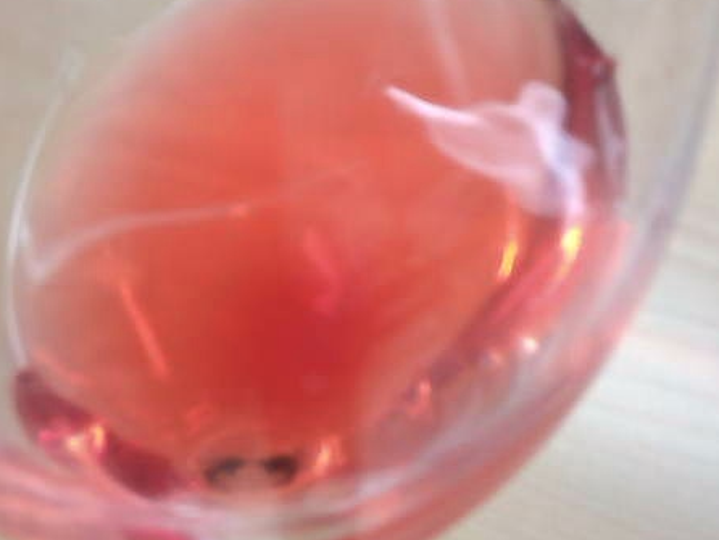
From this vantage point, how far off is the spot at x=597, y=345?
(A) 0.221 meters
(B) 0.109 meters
A
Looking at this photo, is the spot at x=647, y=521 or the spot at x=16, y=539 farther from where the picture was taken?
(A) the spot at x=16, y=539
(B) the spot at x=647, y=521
A
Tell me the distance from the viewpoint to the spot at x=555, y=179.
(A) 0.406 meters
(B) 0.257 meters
B
